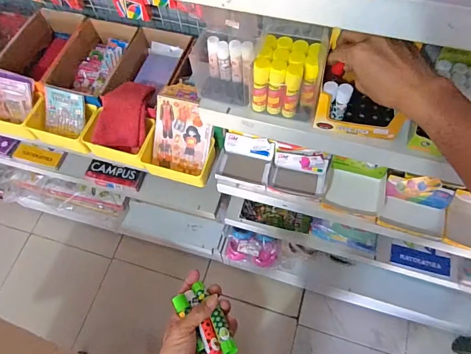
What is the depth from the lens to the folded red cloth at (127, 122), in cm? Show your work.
Edge pixels: (134, 82), (117, 150)
Real size parallel to the image plane ≈ 16.5 cm
Size in the image = sqrt((134 - 117)^2 + (150 - 82)^2) = 70 px
Focal length ≈ 360 px
Depth = focal length * real size / size in the image = 360 * 16.5 / 70 = 84.9 cm
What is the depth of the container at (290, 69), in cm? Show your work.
Edge pixels: (297, 22), (278, 116)
Real size parallel to the image plane ≈ 14.6 cm
Size in the image = sqrt((297 - 278)^2 + (116 - 22)^2) = 96 px
Depth = focal length * real size / size in the image = 360 * 14.6 / 96 = 54.8 cm
